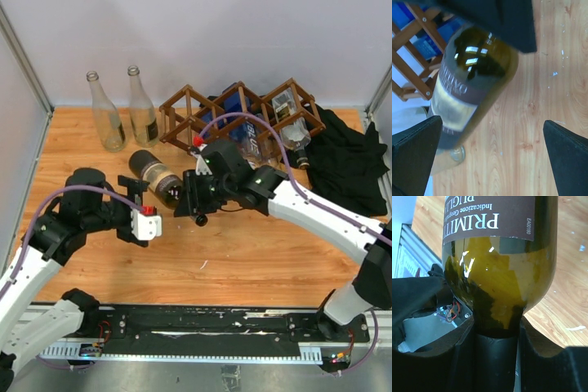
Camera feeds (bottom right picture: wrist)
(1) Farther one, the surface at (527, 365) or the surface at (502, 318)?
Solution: That's the surface at (502, 318).
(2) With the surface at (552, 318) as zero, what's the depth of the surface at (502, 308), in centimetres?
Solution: My estimate is -22 cm.
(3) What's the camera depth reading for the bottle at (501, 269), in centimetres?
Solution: Looks like 9 cm.
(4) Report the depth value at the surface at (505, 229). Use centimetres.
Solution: Roughly 9 cm from the viewpoint.
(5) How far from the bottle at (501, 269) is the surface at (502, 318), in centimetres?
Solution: Just about 3 cm.
